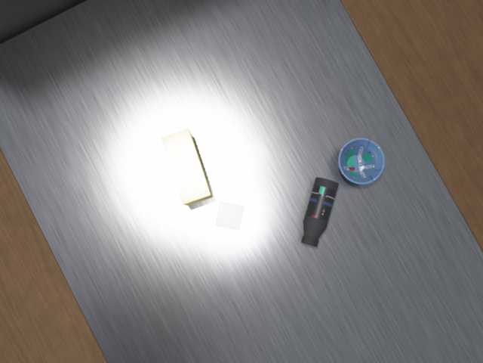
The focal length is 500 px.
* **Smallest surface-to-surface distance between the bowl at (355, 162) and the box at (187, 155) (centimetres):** 23.3 centimeters
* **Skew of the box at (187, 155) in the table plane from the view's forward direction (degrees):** 23°
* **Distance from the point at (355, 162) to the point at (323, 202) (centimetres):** 11.0 centimeters
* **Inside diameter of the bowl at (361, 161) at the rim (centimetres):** 7.8 centimeters
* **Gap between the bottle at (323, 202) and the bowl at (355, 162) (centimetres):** 1.8 centimeters
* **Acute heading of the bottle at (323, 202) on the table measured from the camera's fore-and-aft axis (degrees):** 12°
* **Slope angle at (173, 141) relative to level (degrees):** 0°
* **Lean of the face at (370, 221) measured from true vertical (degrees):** 90°
